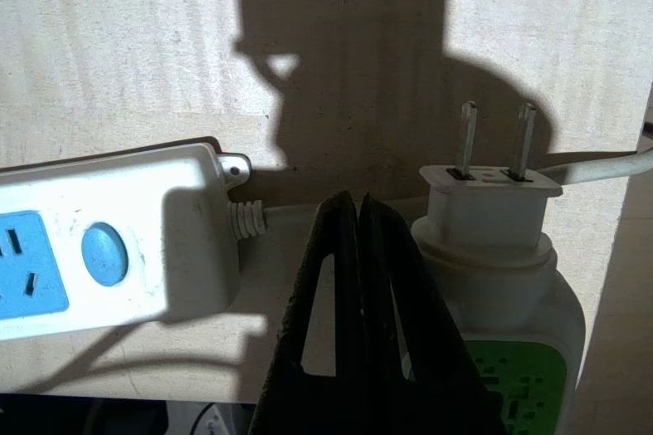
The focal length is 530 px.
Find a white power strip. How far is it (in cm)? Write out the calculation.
Position in the image: (82, 245)
Edge pixels: (2, 172), (23, 336)
Span in pixels = √((23 - 2)² + (336 - 172)²) = 165 px
Real span ≈ 5.6 cm
Distance from the camera = focal length × real span / span in pixels = 530 × 5.6 / 165 = 18.0 cm
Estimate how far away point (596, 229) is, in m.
0.20
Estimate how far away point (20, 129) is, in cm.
18.5
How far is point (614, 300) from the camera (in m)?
1.03
